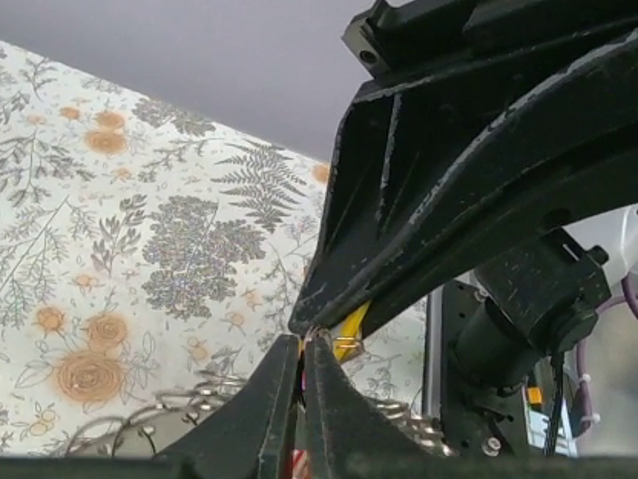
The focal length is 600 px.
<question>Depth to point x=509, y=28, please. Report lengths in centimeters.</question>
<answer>Looks like 15.4 cm.</answer>
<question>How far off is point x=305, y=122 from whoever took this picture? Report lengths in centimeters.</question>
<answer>It's about 74.2 cm away.</answer>
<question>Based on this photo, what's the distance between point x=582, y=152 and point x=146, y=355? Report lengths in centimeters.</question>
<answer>Somewhere around 33.8 cm.</answer>
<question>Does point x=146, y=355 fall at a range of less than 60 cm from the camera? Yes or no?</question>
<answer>Yes.</answer>
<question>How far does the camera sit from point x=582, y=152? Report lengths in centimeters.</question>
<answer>Close to 15.5 cm.</answer>
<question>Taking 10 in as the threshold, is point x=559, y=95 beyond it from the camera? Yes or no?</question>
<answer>No.</answer>
